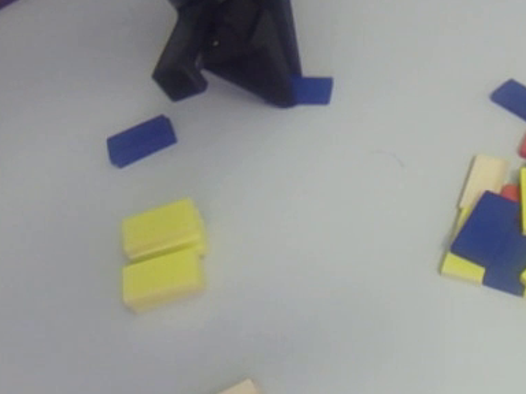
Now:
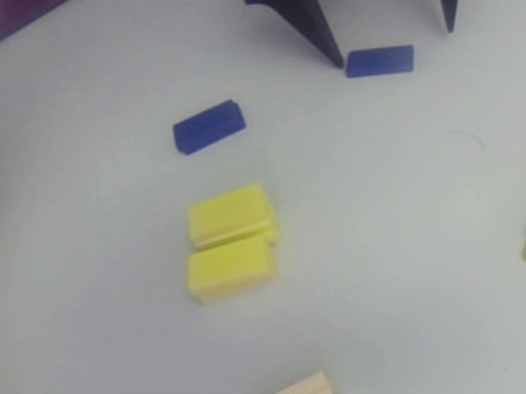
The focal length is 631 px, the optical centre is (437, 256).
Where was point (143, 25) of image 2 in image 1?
[78, 36]
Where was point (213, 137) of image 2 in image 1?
[145, 151]
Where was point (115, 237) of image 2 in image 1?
[51, 247]
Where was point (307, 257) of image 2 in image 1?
[235, 270]
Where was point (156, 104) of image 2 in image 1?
[91, 117]
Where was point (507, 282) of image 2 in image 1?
[424, 294]
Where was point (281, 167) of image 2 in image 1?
[210, 182]
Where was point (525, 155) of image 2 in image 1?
[442, 174]
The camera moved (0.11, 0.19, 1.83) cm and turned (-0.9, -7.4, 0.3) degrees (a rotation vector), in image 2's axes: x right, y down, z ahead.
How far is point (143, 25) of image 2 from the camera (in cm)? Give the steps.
Match in image 1: (78, 36)
Lens distortion: too large to triangulate
Depth ≈ 45.7 cm
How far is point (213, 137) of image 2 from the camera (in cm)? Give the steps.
Match in image 1: (145, 151)
Lens distortion: too large to triangulate
Depth ≈ 36.3 cm
